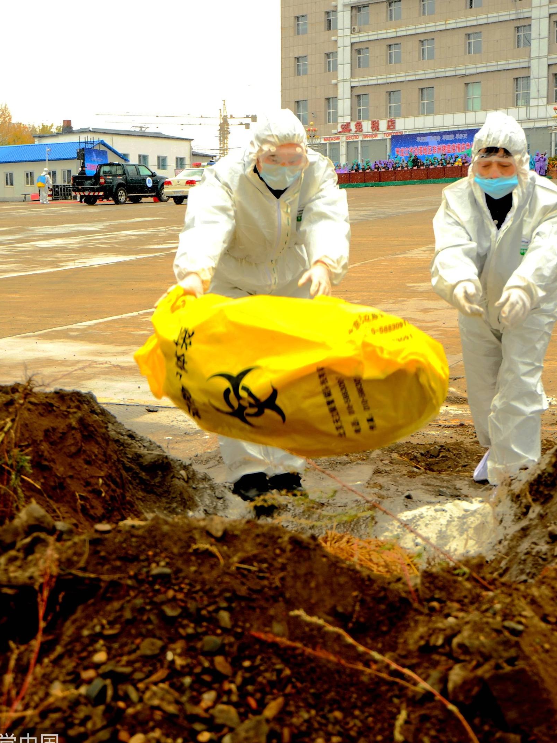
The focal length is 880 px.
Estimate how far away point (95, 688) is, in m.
1.875
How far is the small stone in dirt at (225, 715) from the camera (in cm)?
187.2
